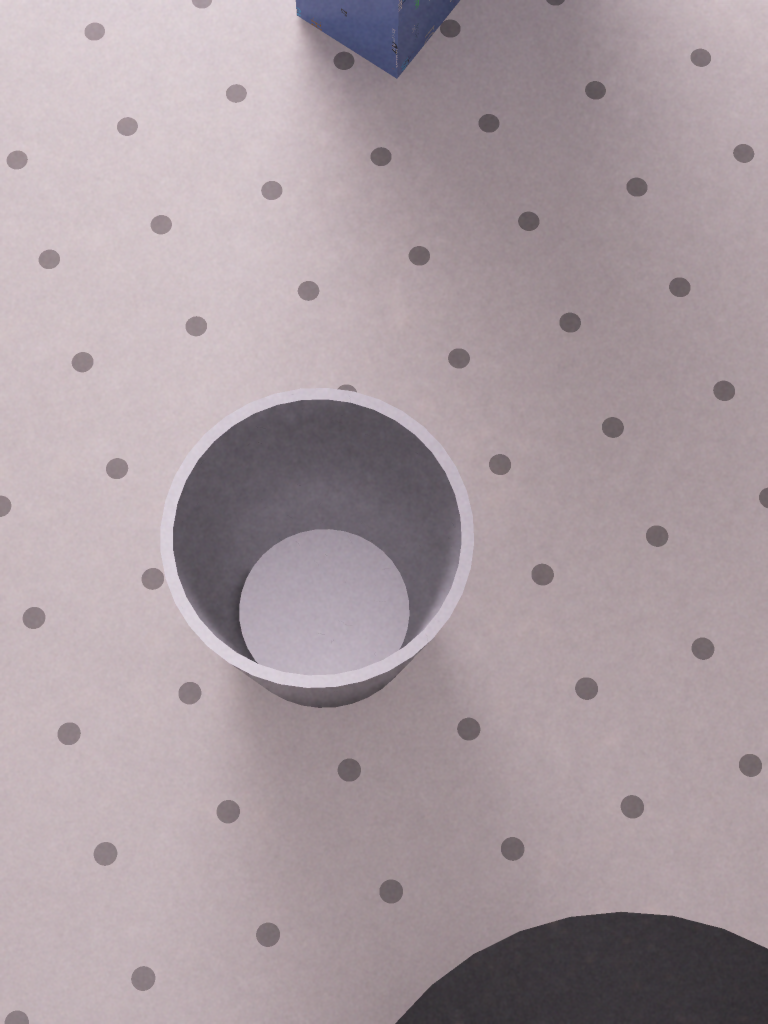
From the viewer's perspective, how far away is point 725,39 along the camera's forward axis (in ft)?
1.969

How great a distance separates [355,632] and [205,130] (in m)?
0.163

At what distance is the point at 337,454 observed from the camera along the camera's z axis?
1.666ft

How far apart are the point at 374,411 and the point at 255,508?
55 mm

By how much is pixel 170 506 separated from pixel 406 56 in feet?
0.613

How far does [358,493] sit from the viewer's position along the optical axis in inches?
20.65

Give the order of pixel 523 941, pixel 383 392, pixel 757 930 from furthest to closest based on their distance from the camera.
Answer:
pixel 383 392 > pixel 757 930 > pixel 523 941

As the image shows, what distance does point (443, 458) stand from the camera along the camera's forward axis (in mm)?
479

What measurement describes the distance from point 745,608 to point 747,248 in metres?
0.110

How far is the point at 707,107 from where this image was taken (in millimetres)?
593

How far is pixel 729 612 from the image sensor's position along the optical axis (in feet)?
1.788

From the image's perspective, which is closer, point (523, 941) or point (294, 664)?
point (523, 941)

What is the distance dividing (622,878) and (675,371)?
0.146m

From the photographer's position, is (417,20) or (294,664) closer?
(294,664)

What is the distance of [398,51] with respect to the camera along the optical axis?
580mm

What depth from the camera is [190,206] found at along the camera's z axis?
0.582 metres

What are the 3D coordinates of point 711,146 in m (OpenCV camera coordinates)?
(0.098, -0.110, 0.589)

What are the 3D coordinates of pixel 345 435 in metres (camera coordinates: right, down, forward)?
(-0.010, -0.019, 0.498)

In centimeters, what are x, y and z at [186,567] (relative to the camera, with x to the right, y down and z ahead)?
(-4.8, 1.4, 48.3)

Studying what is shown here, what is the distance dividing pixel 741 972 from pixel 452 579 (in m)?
0.206

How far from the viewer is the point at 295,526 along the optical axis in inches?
21.37

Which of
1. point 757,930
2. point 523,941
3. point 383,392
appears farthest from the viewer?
point 383,392
